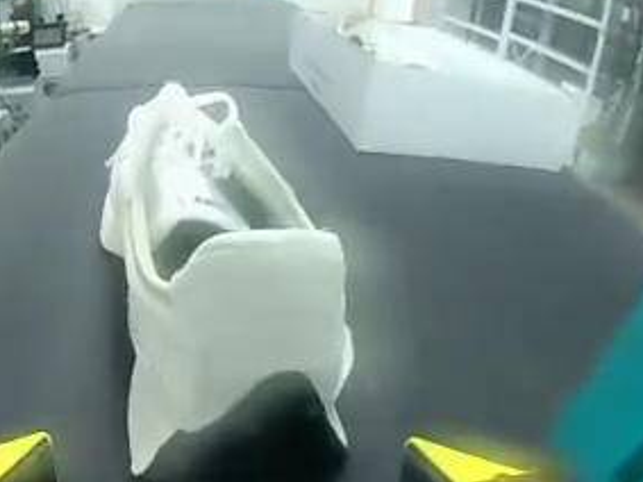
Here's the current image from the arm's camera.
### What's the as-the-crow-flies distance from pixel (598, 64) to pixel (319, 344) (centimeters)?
approx 358.2 cm

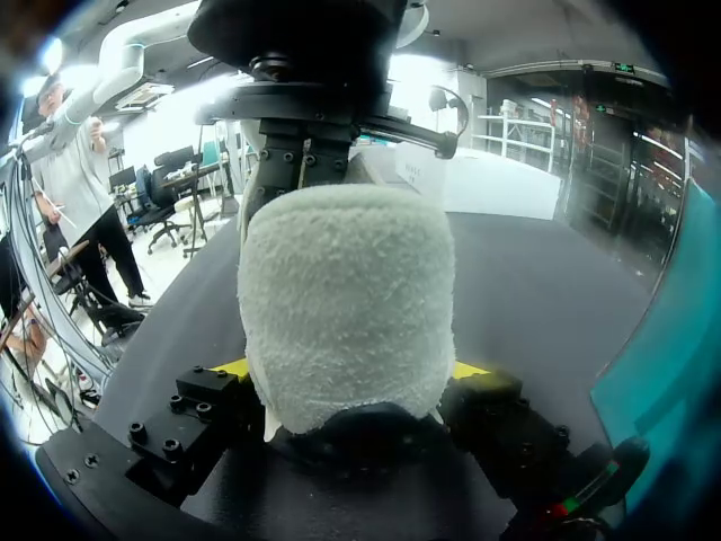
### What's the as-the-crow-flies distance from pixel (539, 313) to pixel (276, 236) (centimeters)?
approx 21.6 cm

